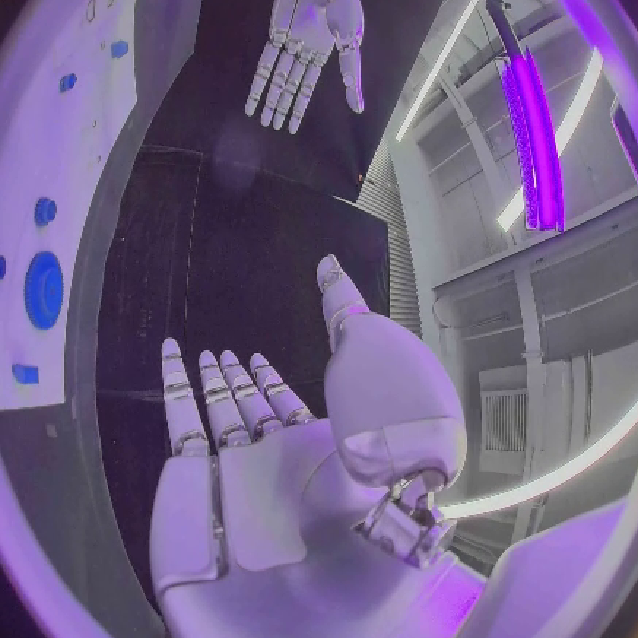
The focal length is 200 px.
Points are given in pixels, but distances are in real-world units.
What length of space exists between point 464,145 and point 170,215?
2769 mm

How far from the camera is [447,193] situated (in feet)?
5.95

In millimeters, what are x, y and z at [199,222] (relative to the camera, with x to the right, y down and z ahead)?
(-442, -279, 611)

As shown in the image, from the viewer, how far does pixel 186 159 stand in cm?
56.1

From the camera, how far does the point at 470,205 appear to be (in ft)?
5.50

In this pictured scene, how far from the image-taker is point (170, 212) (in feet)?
1.81

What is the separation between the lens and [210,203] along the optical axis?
0.63 metres

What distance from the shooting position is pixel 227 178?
65.4 centimetres

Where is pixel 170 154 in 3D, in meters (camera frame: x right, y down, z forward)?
(-0.581, -0.502, 0.523)

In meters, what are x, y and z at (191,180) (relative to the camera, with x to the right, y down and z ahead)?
(-0.488, -0.418, 0.585)

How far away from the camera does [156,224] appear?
526mm

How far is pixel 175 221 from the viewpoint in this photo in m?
0.57

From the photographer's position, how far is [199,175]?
59.6 cm
